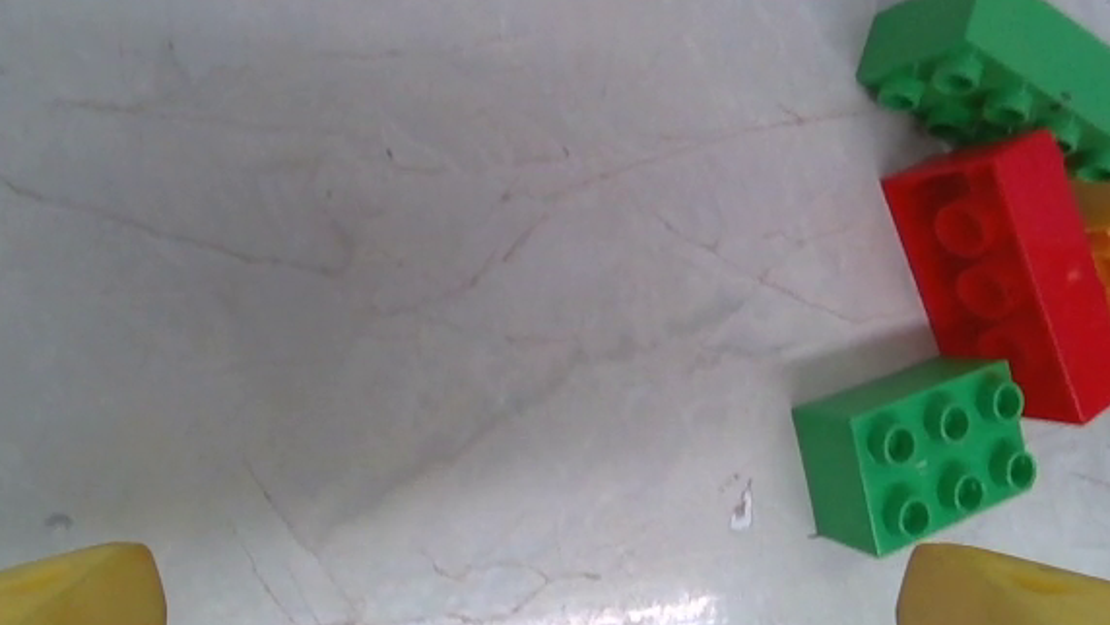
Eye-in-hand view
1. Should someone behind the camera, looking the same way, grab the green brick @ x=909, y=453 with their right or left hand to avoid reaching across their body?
right
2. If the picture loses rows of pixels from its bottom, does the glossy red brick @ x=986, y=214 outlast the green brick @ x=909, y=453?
yes
